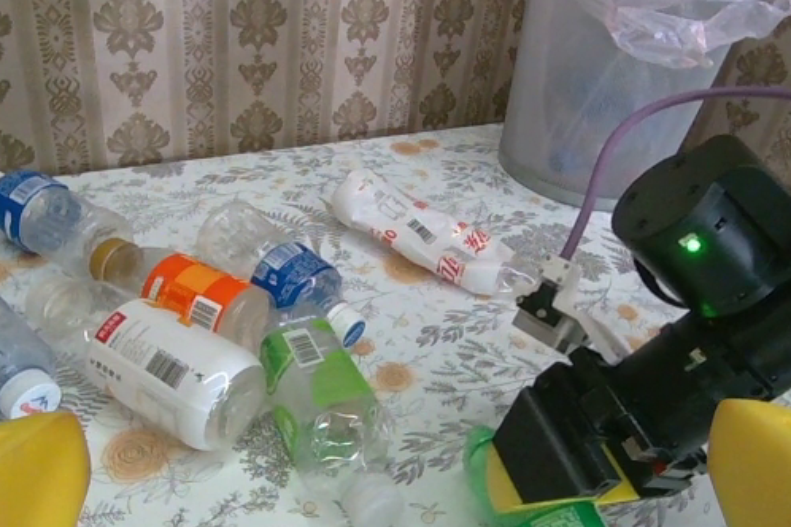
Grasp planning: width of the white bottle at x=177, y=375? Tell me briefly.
roughly 6.0 centimetres

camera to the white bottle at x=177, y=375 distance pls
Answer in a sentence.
The white bottle at x=177, y=375 sits about 36.9 centimetres away.

